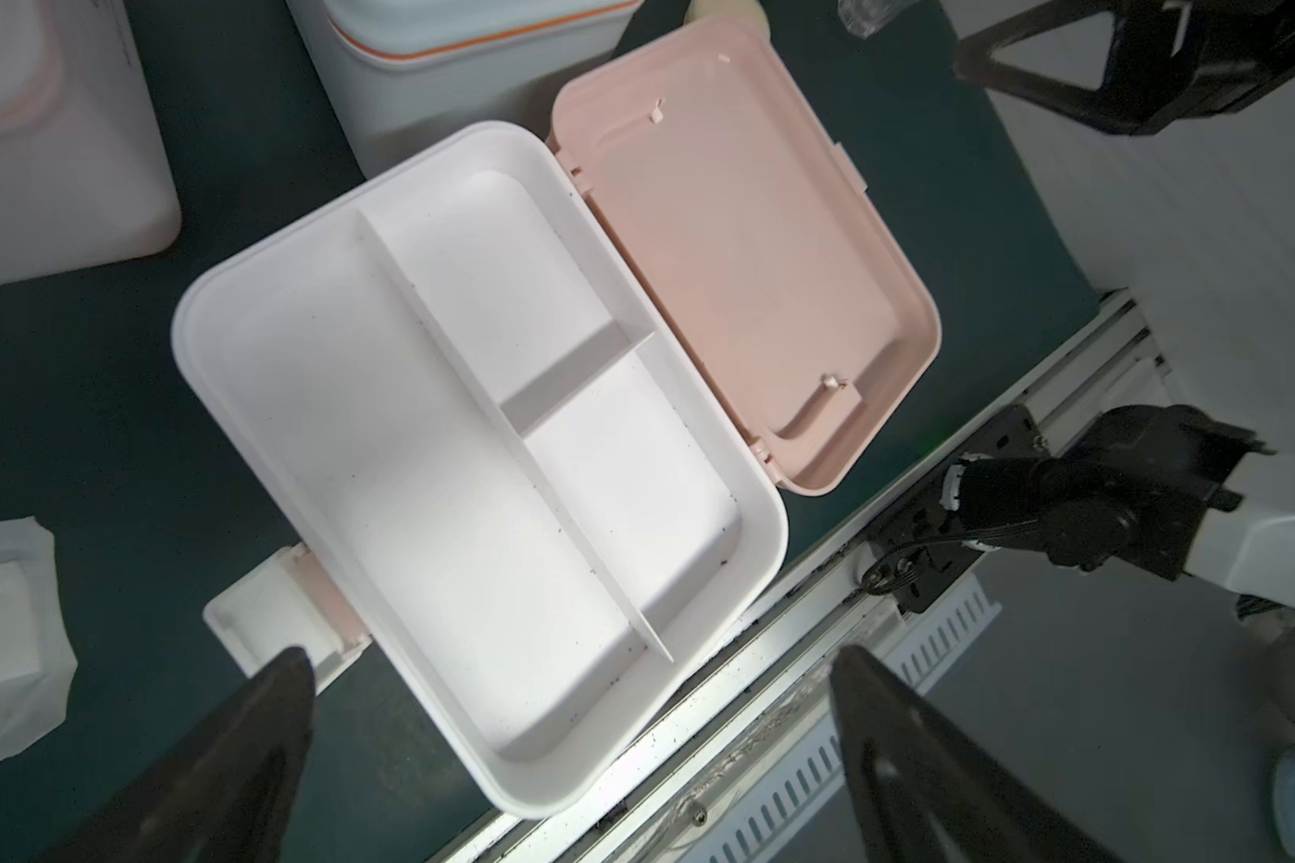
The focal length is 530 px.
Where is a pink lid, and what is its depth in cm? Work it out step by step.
Location: (716, 180)
Edge pixels: (632, 52), (881, 424)
Size in the image = sqrt((881 - 632)**2 + (424 - 52)**2) = 448 px
Physical size ~ 21.6 cm
Distance = focal length * physical size / size in the image = 530 * 21.6 / 448 = 25.6 cm
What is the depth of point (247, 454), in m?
0.171
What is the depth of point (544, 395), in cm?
22.5
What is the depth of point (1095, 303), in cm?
50.4
